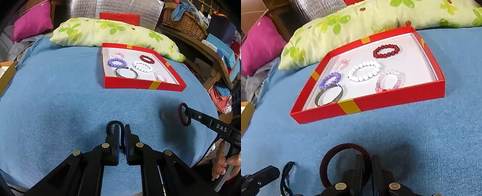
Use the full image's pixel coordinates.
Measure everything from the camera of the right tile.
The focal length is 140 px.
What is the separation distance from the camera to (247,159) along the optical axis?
0.922 ft

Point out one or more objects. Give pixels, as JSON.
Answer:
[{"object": "dark red band", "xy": [340, 149]}]

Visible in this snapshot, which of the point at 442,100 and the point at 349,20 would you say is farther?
the point at 349,20

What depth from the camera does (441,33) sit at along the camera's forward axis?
0.328 metres

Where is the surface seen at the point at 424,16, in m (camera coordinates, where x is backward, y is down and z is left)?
(-0.335, -0.245, -0.176)

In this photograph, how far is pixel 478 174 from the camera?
8.9 cm

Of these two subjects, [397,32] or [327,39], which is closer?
[397,32]

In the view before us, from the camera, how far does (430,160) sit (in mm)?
125

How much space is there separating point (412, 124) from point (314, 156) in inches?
5.75

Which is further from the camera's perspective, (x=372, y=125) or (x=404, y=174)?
(x=372, y=125)

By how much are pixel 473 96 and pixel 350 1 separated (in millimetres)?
973

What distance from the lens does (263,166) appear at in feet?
0.746

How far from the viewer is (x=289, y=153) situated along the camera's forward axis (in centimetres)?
22.1

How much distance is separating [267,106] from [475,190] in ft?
2.019

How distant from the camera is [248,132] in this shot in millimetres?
401

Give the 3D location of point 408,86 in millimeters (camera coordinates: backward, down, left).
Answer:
(-173, -15, -58)

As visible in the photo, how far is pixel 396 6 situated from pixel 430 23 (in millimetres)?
108

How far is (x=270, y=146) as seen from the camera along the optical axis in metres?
0.263
